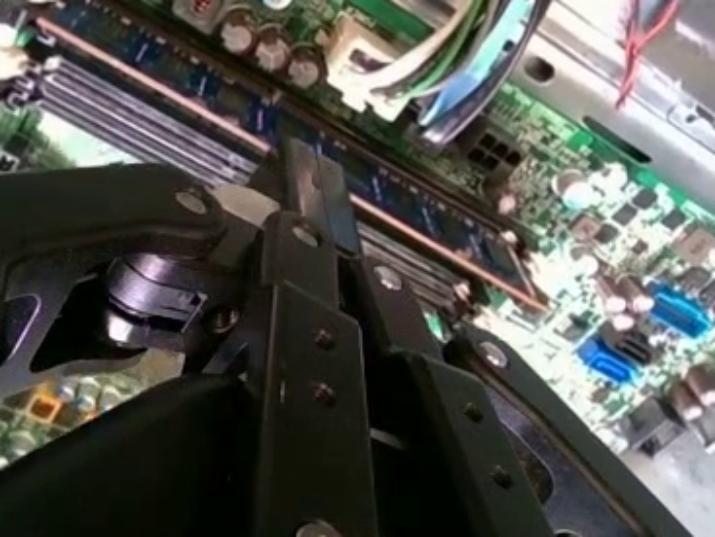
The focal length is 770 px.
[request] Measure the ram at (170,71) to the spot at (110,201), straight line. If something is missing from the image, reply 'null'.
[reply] approximately 0.072m
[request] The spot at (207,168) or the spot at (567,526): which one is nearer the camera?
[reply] the spot at (567,526)
